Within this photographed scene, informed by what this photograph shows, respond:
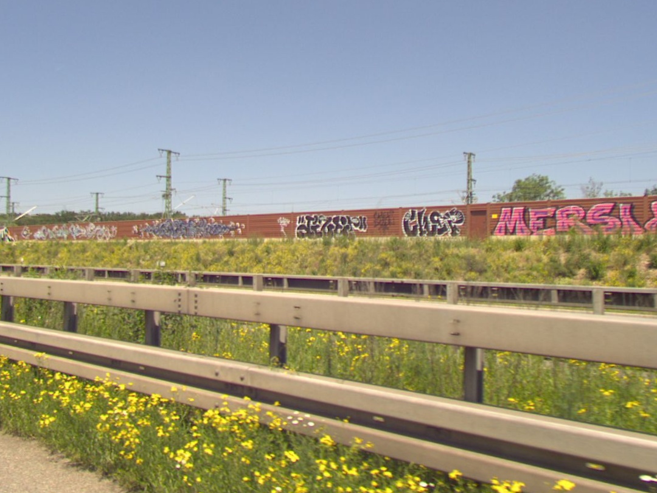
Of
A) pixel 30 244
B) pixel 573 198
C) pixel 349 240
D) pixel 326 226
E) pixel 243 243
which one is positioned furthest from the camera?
pixel 30 244

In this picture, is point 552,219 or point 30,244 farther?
point 30,244

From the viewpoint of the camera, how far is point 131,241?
62.1 meters

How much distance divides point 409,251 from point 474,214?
483cm

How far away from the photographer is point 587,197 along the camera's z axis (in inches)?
1393

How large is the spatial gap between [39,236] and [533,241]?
61.7 metres

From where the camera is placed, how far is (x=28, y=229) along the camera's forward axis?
7581 cm

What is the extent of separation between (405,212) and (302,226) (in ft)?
30.4

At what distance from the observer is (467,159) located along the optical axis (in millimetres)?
75717

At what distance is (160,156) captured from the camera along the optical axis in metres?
72.3

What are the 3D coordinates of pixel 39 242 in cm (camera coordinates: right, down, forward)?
(-3649, -48, 7406)

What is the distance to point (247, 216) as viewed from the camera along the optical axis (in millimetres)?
51567

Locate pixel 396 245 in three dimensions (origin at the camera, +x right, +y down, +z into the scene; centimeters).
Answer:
(436, -6, 4020)

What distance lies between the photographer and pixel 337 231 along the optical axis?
45.9 m

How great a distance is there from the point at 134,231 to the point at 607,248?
4515 centimetres

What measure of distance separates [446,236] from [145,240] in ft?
109

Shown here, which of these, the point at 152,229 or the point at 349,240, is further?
the point at 152,229

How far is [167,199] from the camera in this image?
7301 cm

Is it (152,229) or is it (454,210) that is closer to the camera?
(454,210)

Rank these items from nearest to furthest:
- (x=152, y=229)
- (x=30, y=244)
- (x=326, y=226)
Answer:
(x=326, y=226), (x=152, y=229), (x=30, y=244)

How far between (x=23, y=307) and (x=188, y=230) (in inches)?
1943

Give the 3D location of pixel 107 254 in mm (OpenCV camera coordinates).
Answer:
(-22275, 790, 59562)

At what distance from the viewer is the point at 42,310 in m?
9.24
